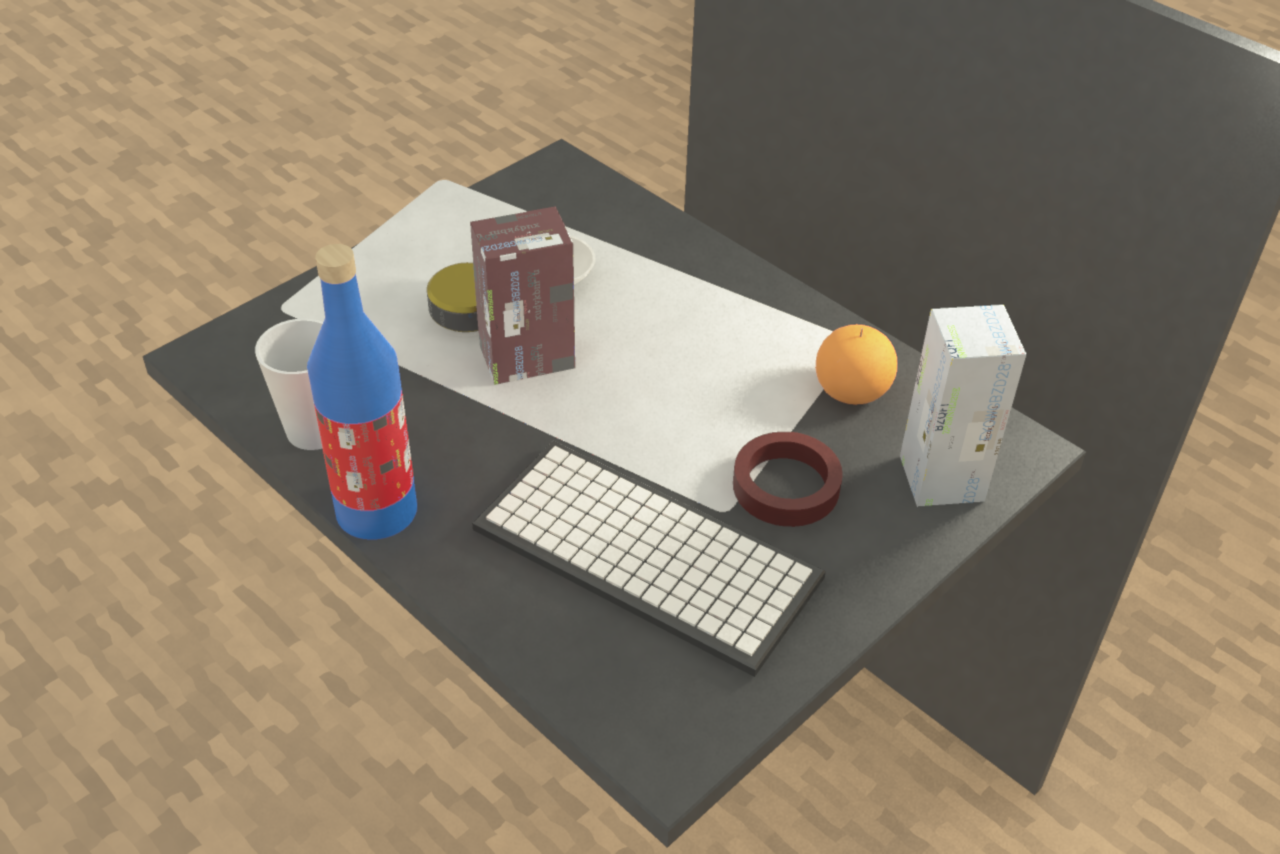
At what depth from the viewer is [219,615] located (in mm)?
2406

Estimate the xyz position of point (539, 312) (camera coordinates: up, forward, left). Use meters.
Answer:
(0.114, 1.413, 0.100)

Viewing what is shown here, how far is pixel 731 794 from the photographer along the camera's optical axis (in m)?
2.181

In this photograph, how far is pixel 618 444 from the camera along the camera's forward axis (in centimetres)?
140.4

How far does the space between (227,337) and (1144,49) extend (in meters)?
0.994

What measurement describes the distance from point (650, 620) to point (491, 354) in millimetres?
349

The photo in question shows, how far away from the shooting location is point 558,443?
1.385m

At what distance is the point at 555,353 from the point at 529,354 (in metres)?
0.028

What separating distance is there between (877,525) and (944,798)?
1.005 meters

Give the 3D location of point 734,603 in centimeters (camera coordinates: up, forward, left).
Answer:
(-15.5, 124.4, -8.3)

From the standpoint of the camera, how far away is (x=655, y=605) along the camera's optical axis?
1.243 metres

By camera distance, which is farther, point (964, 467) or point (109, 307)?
point (109, 307)

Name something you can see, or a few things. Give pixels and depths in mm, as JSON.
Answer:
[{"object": "box", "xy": [524, 294], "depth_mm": 1391}, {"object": "bottle", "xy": [359, 408], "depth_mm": 1194}]

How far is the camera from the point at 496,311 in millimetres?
1395

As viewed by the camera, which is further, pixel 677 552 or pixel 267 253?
pixel 267 253

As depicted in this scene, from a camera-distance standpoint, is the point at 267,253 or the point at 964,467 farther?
the point at 267,253

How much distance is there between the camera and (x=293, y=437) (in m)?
1.383

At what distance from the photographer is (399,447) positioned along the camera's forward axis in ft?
4.116
